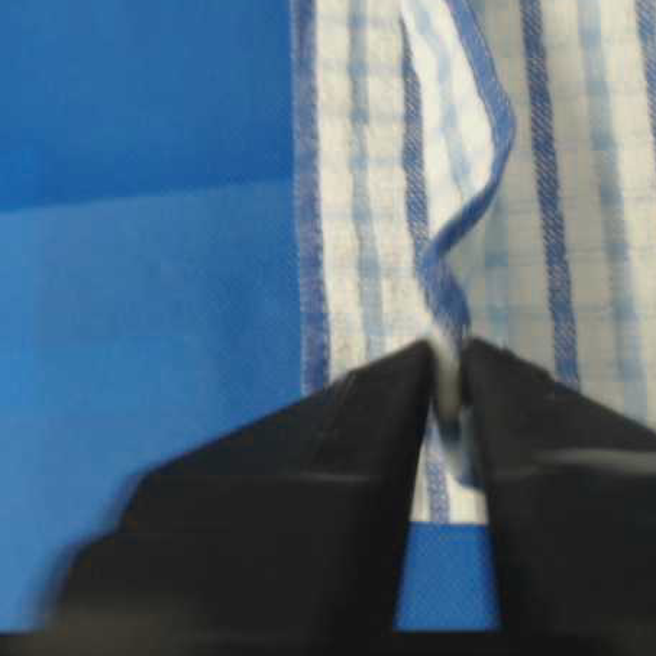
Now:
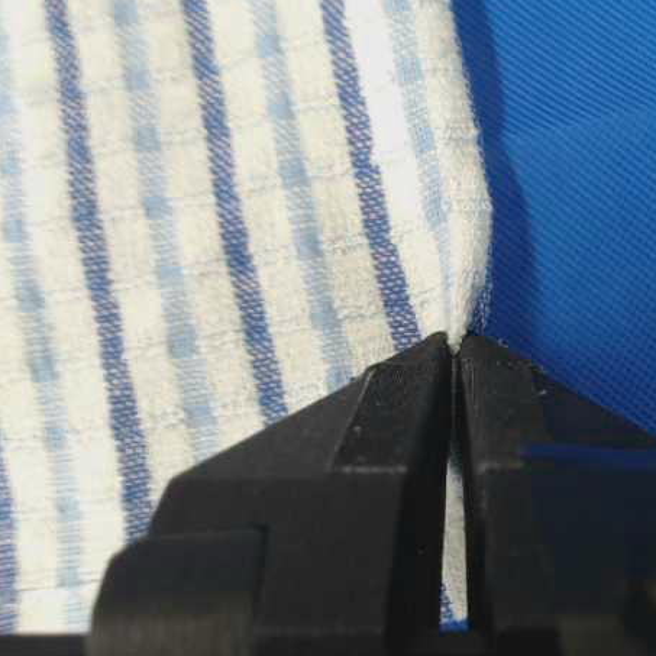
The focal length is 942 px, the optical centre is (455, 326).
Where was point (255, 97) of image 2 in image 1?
out of view
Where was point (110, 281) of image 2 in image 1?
[559, 175]
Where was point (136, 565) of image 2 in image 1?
on the gripper
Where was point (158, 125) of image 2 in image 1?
[610, 50]
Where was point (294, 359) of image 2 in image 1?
out of view
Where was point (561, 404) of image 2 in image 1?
on the gripper
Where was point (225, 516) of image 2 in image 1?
on the gripper
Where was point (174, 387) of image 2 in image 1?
[607, 266]
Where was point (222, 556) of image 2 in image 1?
on the gripper
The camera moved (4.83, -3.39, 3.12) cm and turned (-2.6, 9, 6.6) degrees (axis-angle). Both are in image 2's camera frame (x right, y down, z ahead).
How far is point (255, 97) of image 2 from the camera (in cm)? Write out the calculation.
In image 1: out of view, so can't triangulate
Depth ~ 18.2 cm
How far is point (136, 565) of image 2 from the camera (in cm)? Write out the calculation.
In image 1: it moves with the camera, so can't triangulate
Depth ~ 7.1 cm
